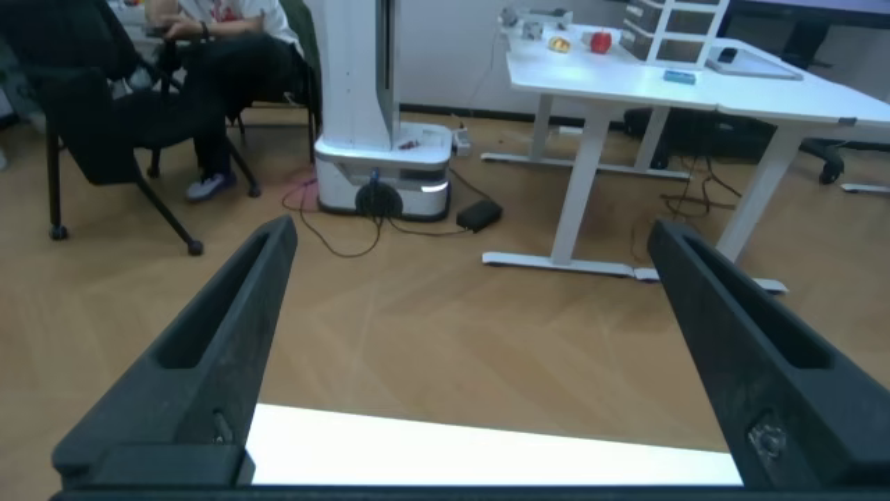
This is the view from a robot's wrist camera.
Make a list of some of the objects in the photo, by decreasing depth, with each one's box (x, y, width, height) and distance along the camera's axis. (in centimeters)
1. white power strip: [452, 128, 19, 29], 253.1 cm
2. sneaker: [186, 173, 50, 29], 196.9 cm
3. black power adapter: [456, 199, 46, 35], 194.3 cm
4. white mobile robot: [316, 0, 136, 221], 182.0 cm
5. red apple: [591, 31, 21, 23], 167.1 cm
6. white storage rack: [620, 0, 109, 70], 153.5 cm
7. white desk: [483, 25, 407, 256], 149.9 cm
8. black office chair: [0, 0, 225, 256], 147.1 cm
9. white desk: [248, 404, 493, 82], 37.0 cm

